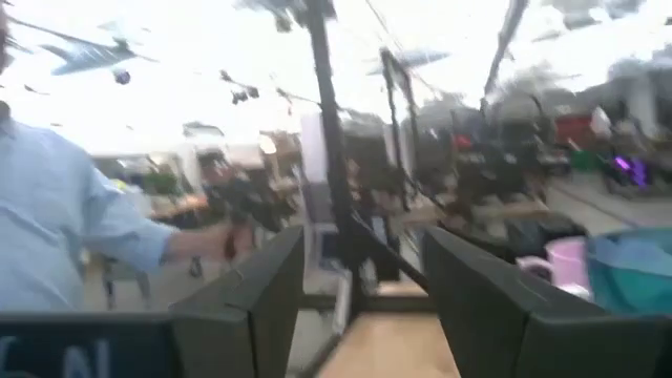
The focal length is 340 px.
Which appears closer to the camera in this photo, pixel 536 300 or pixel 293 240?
pixel 536 300

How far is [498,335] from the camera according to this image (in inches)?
2.61

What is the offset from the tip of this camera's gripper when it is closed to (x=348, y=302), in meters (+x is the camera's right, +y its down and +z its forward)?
(0.021, 0.258, 0.703)

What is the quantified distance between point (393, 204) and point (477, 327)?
2263 mm

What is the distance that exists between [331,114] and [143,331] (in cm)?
79.1

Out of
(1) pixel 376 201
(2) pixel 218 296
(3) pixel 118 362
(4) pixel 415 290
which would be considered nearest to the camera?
(3) pixel 118 362

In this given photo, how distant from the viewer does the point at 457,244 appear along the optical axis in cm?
9.0

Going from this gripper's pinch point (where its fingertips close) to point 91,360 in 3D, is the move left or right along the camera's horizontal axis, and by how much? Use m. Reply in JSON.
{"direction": "left", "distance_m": 0.035}

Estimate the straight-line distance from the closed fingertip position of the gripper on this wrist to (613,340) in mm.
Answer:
71

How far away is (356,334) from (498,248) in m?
0.371

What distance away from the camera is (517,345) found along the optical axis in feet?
0.200

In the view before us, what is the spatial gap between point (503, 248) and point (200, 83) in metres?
4.011

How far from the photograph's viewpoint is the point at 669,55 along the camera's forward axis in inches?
158.03

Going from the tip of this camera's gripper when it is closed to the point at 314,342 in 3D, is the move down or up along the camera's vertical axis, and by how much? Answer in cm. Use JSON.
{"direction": "down", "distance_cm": 31.4}

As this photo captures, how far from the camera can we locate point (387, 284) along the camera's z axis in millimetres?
920

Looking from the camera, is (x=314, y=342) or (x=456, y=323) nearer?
(x=456, y=323)

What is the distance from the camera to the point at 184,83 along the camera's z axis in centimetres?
392.8

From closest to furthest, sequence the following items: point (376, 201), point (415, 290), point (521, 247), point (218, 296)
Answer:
1. point (218, 296)
2. point (521, 247)
3. point (415, 290)
4. point (376, 201)

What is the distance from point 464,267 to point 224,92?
437.7cm

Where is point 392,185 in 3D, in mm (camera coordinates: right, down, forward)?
(393, -15, 2328)

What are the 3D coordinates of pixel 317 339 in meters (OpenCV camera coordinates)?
(-0.037, 0.332, 0.738)

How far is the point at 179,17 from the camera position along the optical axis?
335.9 cm

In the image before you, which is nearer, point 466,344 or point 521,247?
point 466,344

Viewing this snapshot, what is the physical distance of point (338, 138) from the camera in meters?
0.796

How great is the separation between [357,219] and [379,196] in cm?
155.5

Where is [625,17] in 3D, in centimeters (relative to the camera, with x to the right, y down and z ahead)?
(343.1, -200.6, 396.8)

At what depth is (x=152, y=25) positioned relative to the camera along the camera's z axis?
3.368 metres
